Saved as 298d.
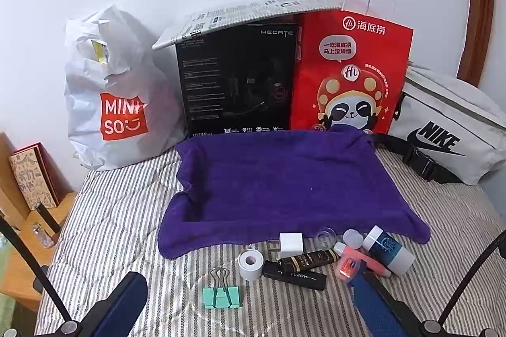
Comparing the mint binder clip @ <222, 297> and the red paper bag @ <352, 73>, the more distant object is the red paper bag.
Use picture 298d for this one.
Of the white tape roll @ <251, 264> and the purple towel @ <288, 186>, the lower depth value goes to the white tape roll.
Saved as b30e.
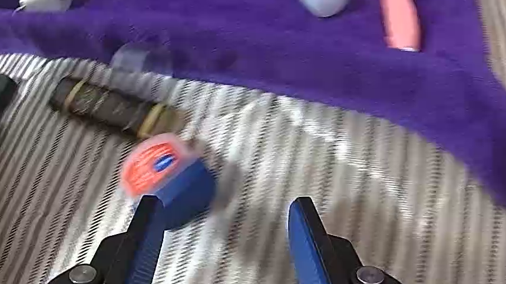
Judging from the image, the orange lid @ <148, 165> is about 3.2 centimetres long.
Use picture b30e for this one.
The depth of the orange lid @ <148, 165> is 14.7 centimetres.
